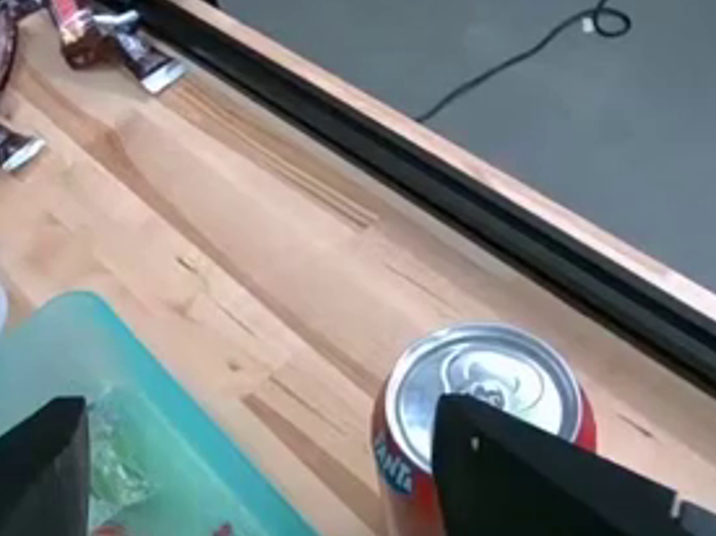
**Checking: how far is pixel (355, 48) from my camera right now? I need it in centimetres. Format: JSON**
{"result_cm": 184.1}

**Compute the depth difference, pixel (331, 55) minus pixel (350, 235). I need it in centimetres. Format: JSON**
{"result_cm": 137.7}

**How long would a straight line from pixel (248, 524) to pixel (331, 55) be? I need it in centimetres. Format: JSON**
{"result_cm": 158.2}

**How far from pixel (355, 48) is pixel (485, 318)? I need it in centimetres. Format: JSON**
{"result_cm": 151.0}

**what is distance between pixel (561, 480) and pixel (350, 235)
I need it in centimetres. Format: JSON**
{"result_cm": 37.3}

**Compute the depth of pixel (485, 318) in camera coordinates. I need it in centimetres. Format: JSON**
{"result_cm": 41.6}

